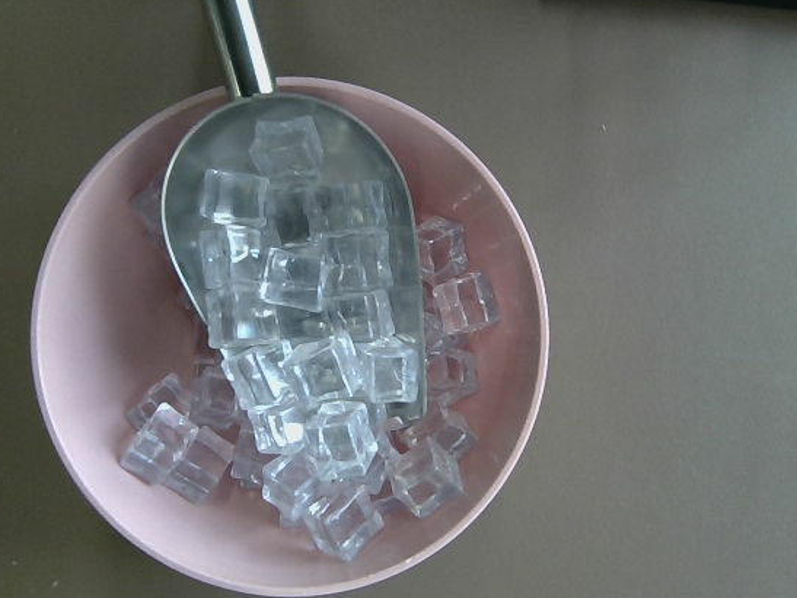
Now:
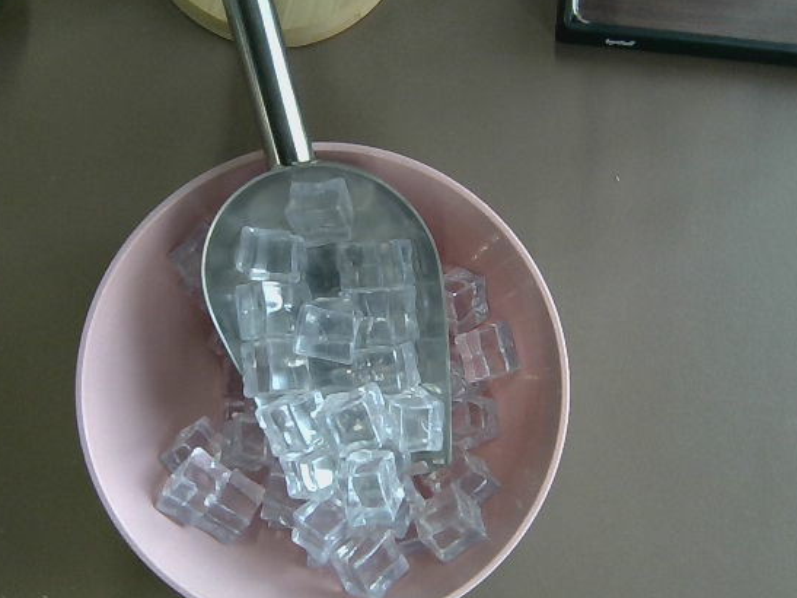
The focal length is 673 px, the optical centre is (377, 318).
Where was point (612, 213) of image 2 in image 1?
[598, 163]
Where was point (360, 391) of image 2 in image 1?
[329, 339]
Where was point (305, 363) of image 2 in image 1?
[274, 314]
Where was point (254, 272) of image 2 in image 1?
[217, 215]
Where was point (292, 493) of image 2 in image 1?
[261, 448]
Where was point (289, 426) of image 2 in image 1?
[256, 378]
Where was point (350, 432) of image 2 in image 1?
[320, 383]
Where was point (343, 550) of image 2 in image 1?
[315, 507]
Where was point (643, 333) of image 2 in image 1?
[629, 287]
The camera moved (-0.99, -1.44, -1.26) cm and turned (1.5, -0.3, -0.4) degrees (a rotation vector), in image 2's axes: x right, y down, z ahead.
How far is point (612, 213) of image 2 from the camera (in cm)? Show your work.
Same point in image 1: (598, 163)
Lens distortion: small
Without the rotation = (598, 163) rotated by (-1.5, 0.3, 0.4) degrees = (602, 183)
Shift in y = 183 - 213 = -30 px
Pixels from centre = 183 - 318 = -135 px
Depth = (focal length × move down - pixels from centre × move ahead) / shift = (673 × (-1.44) - (-135) × (-1.26)) / (-30) = (-969.12 - 170.1) / (-30) = -1139.22 / (-30) = 38.0 cm
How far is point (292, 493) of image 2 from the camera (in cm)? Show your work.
Same point in image 1: (261, 448)
Lens distortion: small
Without the rotation = (261, 448) rotated by (-1.5, 0.3, 0.4) degrees = (263, 465)
Shift in x = 263 - 292 = -29 px
Pixels from centre = 263 - 377 = -114 px
Depth = (focal length × move right - pixels from centre × move ahead) / shift = (673 × (-0.99) - (-114) × (-1.26)) / (-29) = (-666.27 - 143.64) / (-29) = -809.91 / (-29) = 27.9 cm
